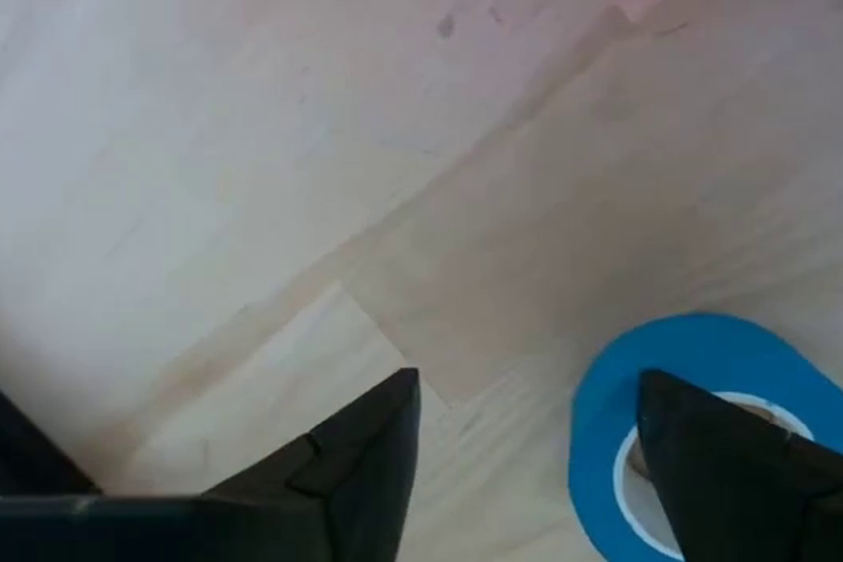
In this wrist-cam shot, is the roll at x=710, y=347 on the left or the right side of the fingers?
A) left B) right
B
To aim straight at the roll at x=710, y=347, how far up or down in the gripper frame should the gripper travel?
up by 0.8 cm
